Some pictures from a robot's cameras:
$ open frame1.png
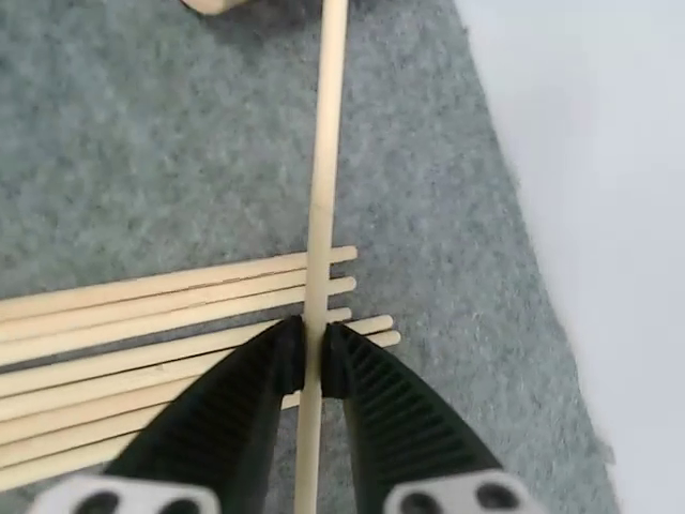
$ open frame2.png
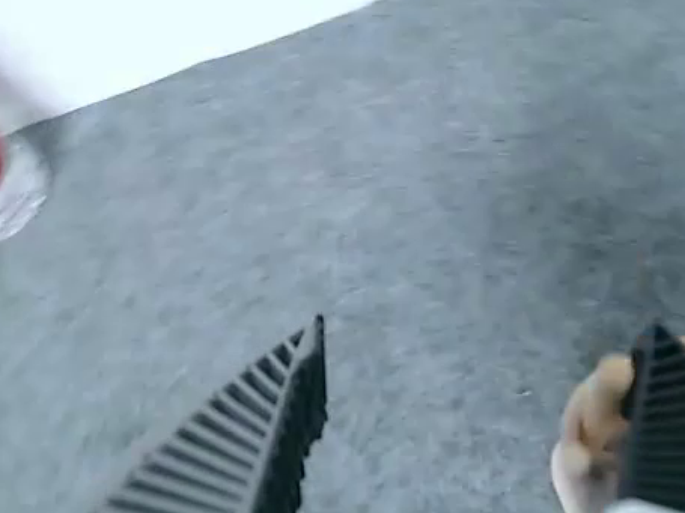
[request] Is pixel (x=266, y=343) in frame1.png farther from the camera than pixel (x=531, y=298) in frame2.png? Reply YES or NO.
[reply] NO
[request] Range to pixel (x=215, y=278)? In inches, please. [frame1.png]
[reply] 7.0 inches
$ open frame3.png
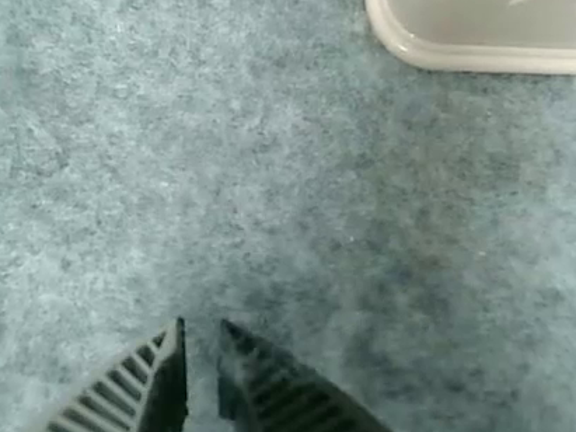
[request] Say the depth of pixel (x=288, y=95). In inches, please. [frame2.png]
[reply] 12.4 inches
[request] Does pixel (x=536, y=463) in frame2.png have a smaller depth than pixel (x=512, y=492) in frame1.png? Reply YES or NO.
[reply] NO
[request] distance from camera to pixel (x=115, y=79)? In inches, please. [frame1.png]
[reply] 6.4 inches
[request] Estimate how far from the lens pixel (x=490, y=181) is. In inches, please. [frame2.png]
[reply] 11.3 inches
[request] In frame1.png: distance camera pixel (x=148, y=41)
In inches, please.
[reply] 6.7 inches
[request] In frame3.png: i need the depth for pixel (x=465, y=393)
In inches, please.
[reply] 5.8 inches
